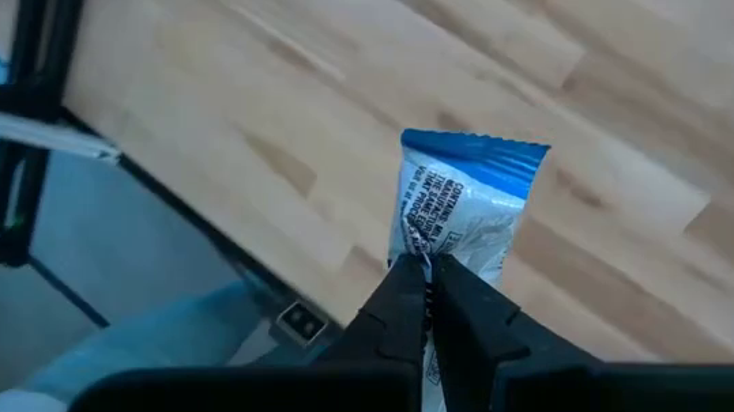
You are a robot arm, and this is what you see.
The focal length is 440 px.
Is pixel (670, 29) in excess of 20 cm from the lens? Yes.
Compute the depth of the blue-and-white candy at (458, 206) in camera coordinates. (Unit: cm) About 10.3 cm.
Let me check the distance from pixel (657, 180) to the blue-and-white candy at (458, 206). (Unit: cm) About 31.4 cm.
